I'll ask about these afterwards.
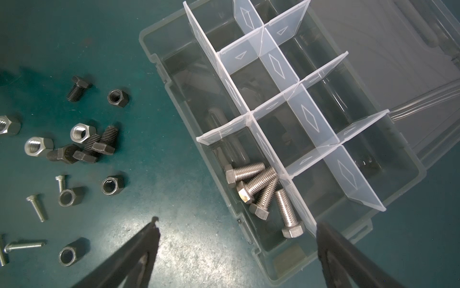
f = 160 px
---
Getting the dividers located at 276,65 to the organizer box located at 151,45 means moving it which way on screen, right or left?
Left.
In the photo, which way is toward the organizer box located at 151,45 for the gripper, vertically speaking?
Up.
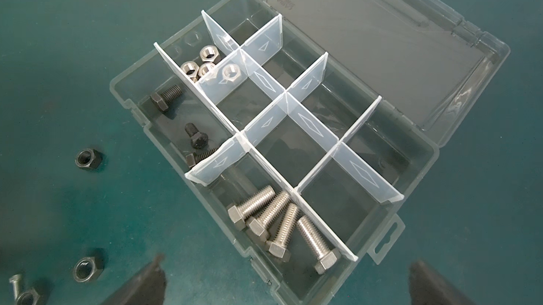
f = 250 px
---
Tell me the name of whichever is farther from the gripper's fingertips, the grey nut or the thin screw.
The thin screw.
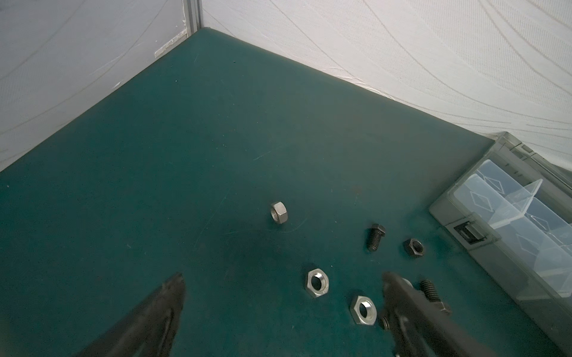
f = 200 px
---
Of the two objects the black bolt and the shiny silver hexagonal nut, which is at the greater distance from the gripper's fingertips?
The black bolt.
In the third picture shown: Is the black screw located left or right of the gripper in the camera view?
Right.
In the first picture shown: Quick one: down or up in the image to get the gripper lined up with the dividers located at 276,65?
Up.
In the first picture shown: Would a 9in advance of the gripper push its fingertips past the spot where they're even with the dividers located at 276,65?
Yes.
